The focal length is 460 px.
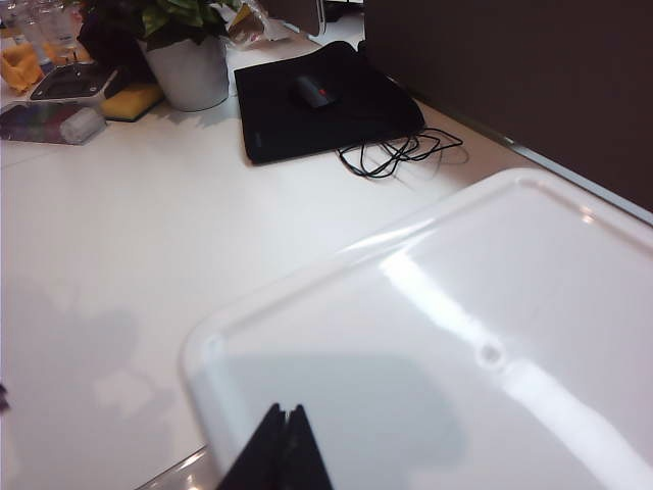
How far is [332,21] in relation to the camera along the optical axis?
3.802 feet

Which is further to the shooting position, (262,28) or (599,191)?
(262,28)

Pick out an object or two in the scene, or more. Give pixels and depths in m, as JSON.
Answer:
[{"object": "plant pot", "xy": [188, 66], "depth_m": 0.804}, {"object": "black mat", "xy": [327, 97], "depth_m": 0.769}]

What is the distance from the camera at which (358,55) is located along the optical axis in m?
0.92

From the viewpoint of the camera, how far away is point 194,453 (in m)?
0.38

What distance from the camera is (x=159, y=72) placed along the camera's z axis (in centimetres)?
82.6

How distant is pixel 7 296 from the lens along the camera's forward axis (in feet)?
1.80

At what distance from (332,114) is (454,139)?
19.9 centimetres

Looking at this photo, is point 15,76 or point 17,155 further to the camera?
point 15,76

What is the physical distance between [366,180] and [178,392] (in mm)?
366

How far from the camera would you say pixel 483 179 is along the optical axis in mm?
620

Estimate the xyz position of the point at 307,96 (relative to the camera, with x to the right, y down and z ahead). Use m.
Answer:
(-0.041, -0.245, 0.775)

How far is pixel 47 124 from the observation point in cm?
82.4

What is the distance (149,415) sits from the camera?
16.25 inches

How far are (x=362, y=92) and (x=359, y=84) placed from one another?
0.03 meters

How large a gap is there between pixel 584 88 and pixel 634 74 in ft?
0.20

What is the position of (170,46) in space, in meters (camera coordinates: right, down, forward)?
(-0.267, -0.325, 0.770)

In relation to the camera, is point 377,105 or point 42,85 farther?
point 42,85
